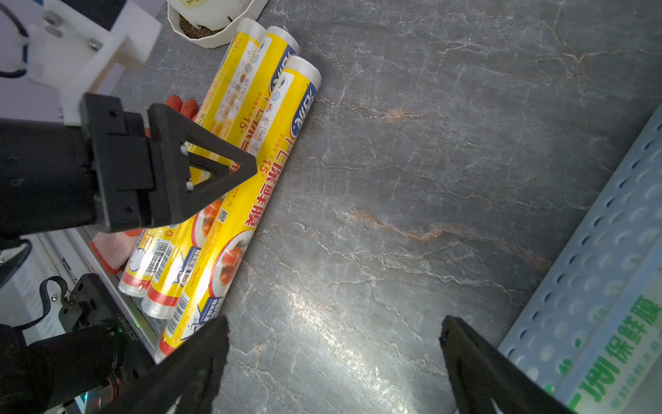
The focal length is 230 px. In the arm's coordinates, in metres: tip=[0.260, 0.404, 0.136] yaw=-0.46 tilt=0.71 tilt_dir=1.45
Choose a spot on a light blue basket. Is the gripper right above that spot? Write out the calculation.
Light blue basket: pixel (603, 270)
Where the gripper would land: (369, 289)
Offset right in the image ≈ 0.135 m
Offset up in the image ≈ 0.022 m
Image right, in the arm's axes = (cos(yaw), sin(yaw)) = (cos(-0.46), sin(-0.46)) = (0.896, -0.444)
Image up, in the arm's axes = (-sin(yaw), cos(yaw)) = (0.444, 0.896)
Move = offset right × image right + offset up × image up = 0.135 × (0.896, -0.444) + 0.022 × (0.444, 0.896) = (0.131, -0.040) m
Goal = tip + move = (0.260, 0.404) + (0.131, -0.040) = (0.391, 0.364) m
Distance to move = √(0.131² + (-0.040)²) = 0.137 m
Lined up (within 0.02 m)? 0.137 ≥ 0.02, so no
